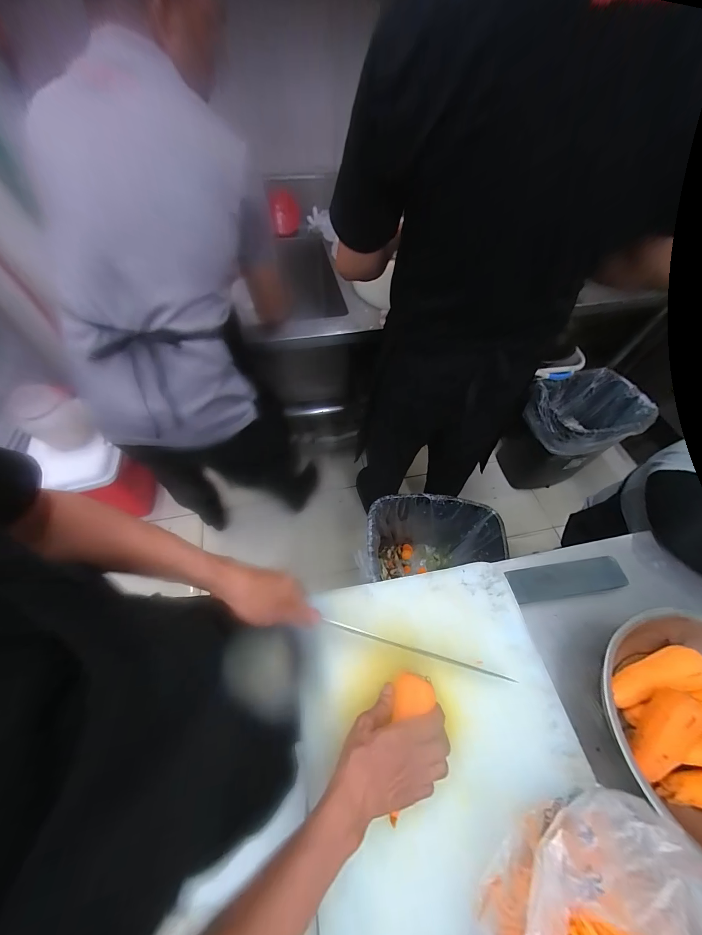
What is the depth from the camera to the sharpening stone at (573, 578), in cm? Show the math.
Edges: (510, 588), (623, 571)
Real size across the view ~ 19.0 cm
Apparent size = sqrt((623 - 510)**2 + (588 - 571)**2) = 114 px
Focal length ~ 310 px
Distance from the camera = focal length * real size / apparent size = 310 * 19.0 / 114 = 51.7 cm
